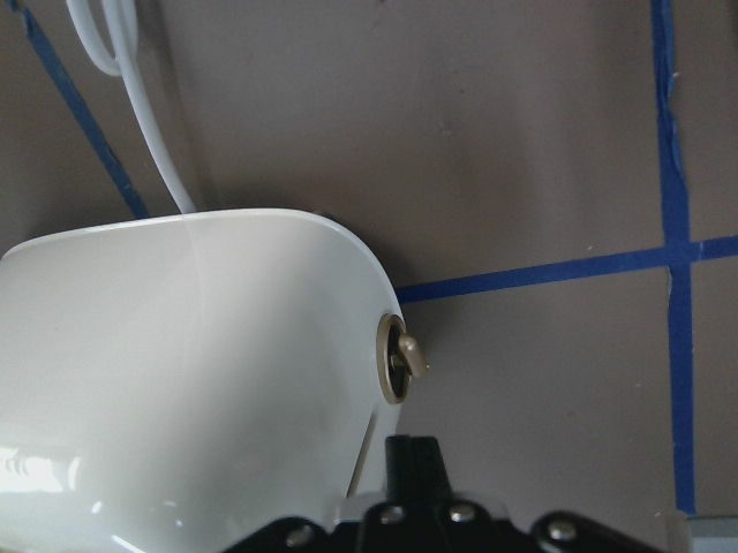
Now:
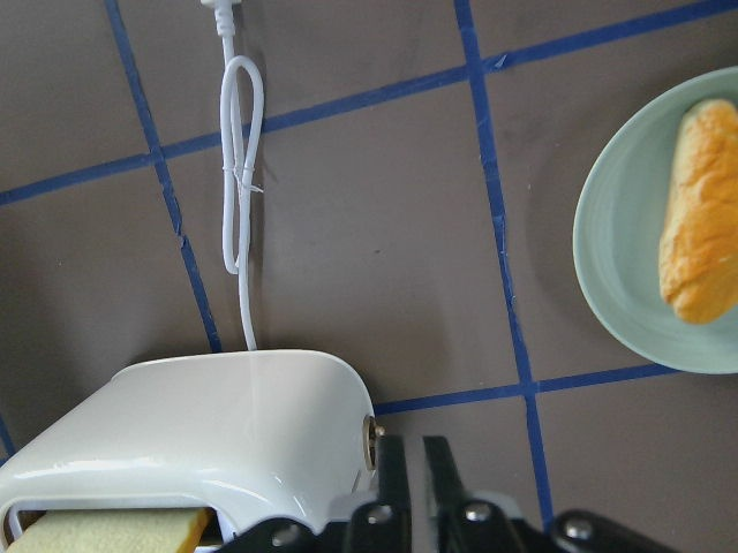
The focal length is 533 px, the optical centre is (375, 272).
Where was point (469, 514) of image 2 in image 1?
on the gripper
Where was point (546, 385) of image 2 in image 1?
[715, 247]
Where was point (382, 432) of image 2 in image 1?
[411, 347]
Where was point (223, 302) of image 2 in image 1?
[125, 131]
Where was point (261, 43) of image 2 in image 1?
out of view
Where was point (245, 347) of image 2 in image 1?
[175, 208]
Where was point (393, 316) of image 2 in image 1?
[426, 135]
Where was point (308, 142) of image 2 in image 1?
out of view
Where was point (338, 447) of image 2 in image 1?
[327, 400]
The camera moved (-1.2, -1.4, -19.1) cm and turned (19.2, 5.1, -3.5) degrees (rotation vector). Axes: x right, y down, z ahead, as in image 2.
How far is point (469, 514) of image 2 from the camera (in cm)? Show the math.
Match in image 1: it moves with the camera, so can't triangulate
Estimated depth ≈ 11.2 cm
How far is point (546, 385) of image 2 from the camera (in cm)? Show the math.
Match in image 1: (715, 247)
Lens distortion: small
Corrected for the turn = (715, 247) rotated by (-19.2, -5.1, 3.5) degrees = (661, 446)
Shift in x = 661 - 546 = 115 px
Pixels from centre = 661 - 375 = 286 px
Depth = (focal length · move right - pixels from centre · move ahead) / shift = (533 · (-1.2) - 286 · (-19.1)) / 115 = (-639.6 - (-5462.6)) / 115 = 4823 / 115 = 41.9 cm
